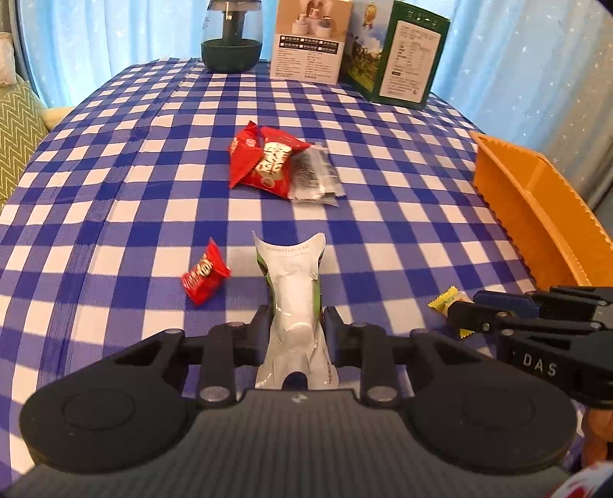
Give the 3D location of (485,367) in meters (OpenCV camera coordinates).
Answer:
(0.052, 0.035, 0.061)

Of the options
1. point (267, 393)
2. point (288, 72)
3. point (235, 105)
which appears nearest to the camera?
point (267, 393)

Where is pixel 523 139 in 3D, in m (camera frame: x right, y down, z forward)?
(0.824, -0.376, 0.754)

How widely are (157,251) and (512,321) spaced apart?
0.24m

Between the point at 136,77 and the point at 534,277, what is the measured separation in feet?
2.48

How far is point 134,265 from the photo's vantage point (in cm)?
19.0

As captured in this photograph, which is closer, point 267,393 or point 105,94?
point 267,393

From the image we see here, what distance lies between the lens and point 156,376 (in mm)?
61

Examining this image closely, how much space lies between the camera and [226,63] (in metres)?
0.47

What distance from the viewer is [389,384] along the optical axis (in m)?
0.06

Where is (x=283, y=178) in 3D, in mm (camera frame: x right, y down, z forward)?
(-13, -57, 252)

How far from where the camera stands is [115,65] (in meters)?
0.71

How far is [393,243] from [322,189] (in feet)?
0.26

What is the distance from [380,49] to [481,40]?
51.6cm

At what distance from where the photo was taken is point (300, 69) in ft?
1.56

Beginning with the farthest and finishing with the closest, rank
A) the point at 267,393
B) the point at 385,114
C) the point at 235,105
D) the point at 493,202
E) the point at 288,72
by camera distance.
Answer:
the point at 288,72, the point at 385,114, the point at 235,105, the point at 493,202, the point at 267,393

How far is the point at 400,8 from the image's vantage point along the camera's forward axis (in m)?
0.33

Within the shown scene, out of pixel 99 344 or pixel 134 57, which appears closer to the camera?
pixel 99 344

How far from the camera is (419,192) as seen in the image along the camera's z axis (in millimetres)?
302

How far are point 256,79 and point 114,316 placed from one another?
0.48 metres

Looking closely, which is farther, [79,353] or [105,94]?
[105,94]

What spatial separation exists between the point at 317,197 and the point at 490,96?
856mm

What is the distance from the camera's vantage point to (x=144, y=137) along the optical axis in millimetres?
298
